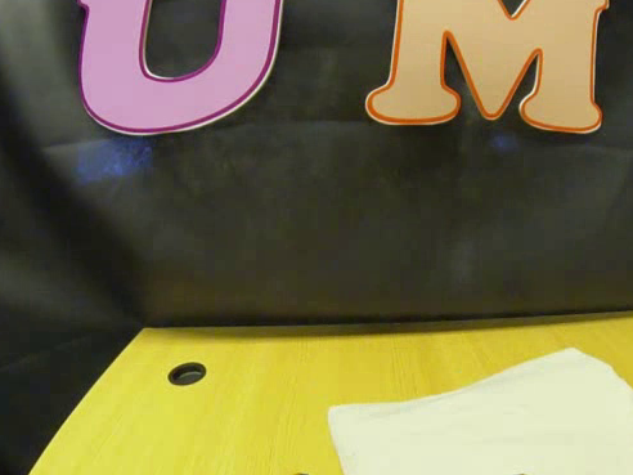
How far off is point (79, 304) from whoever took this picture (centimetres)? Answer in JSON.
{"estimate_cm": 57.2}
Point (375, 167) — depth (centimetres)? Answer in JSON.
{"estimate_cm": 47.1}
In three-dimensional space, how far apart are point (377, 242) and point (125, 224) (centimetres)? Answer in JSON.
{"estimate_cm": 34.2}
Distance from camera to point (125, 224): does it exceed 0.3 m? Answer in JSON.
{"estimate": true}
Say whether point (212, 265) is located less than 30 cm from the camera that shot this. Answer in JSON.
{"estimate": false}
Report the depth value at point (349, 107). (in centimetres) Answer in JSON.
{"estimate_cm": 44.2}
